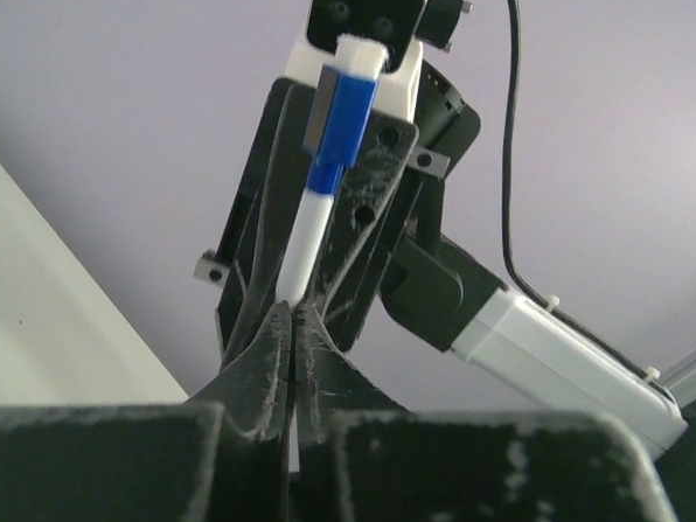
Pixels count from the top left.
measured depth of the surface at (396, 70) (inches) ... 8
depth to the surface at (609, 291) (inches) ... 26
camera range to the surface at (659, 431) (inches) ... 14
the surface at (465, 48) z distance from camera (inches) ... 26
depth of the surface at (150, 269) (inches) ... 27
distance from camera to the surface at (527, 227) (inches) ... 26
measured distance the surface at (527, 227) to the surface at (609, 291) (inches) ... 5
